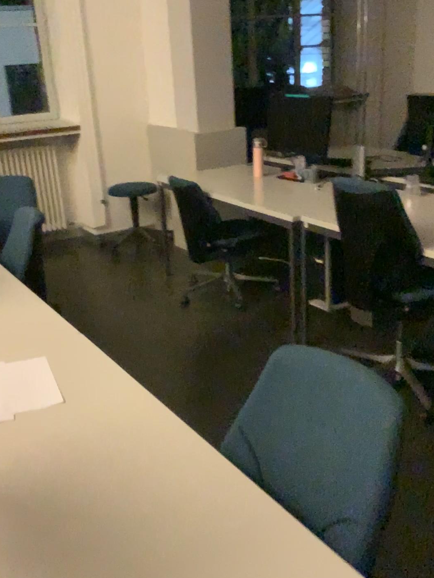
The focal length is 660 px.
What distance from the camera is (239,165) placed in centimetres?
474

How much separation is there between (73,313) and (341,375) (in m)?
3.05

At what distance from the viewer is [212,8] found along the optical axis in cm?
489

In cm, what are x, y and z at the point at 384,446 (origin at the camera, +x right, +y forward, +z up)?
(28, 109, -26)

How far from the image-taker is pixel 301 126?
417 centimetres

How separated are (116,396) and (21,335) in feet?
1.74

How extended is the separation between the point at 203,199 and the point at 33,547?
3267mm

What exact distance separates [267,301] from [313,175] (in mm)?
905

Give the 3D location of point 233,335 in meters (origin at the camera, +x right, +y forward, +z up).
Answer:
(0.09, 3.72, -0.26)

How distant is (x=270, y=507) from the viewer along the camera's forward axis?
3.91ft

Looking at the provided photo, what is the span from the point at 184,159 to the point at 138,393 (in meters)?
3.56

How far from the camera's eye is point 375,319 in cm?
297

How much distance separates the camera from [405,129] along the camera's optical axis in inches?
157

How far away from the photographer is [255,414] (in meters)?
1.38

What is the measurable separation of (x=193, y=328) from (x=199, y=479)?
8.37 ft

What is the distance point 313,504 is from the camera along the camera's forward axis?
1217 mm

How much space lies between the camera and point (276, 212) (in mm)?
3414

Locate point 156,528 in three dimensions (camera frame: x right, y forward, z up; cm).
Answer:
(-11, 115, -42)

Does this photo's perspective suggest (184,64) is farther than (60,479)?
Yes
